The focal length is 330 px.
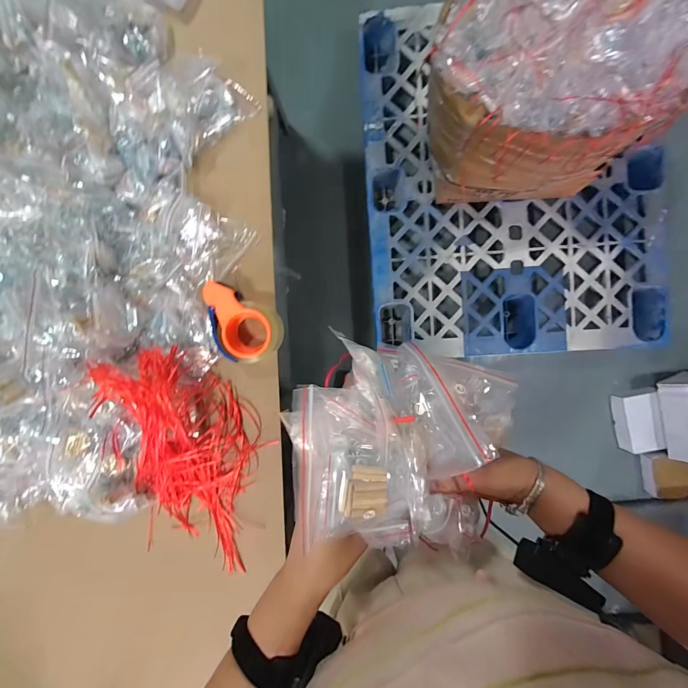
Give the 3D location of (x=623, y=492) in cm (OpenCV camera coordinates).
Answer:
(105.9, 56.3, 125.7)

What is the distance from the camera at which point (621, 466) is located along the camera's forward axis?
4.091 ft

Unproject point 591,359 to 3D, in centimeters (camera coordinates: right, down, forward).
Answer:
(87.2, 5.3, 116.8)

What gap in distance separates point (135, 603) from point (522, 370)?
1333 millimetres

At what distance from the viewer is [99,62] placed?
0.527m

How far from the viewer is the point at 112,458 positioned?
582 millimetres

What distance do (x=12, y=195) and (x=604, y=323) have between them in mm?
1486

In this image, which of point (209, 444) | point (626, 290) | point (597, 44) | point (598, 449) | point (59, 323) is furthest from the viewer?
point (598, 449)

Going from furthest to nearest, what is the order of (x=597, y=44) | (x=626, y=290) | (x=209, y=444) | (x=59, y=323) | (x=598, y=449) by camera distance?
(x=598, y=449) > (x=626, y=290) > (x=597, y=44) > (x=209, y=444) > (x=59, y=323)

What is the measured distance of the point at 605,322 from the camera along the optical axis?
1102 millimetres

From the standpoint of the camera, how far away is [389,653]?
265 mm

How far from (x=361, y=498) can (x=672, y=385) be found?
1.375m

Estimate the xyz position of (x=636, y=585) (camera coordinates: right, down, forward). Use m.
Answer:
(0.257, 0.212, 0.291)

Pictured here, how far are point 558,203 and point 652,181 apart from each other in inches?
11.60

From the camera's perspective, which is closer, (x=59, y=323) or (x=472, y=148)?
(x=59, y=323)

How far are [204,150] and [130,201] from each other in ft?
0.508

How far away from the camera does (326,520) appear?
0.266m

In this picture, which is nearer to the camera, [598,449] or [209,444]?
[209,444]

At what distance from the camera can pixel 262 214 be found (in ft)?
1.930

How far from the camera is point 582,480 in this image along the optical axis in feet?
4.196

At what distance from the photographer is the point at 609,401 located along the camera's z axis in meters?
1.245

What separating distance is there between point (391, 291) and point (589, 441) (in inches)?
37.49
